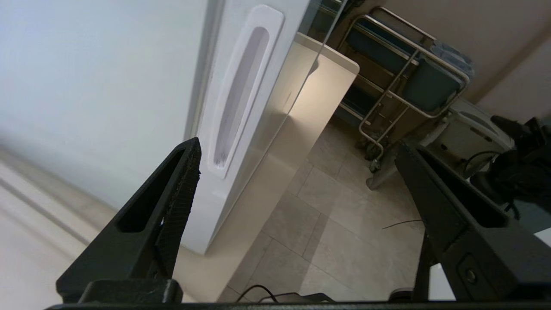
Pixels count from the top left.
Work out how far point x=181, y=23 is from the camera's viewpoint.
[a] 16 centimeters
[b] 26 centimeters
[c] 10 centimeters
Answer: a
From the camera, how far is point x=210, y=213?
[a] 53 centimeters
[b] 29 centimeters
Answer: b
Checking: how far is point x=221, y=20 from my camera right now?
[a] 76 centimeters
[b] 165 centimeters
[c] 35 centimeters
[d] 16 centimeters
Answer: d
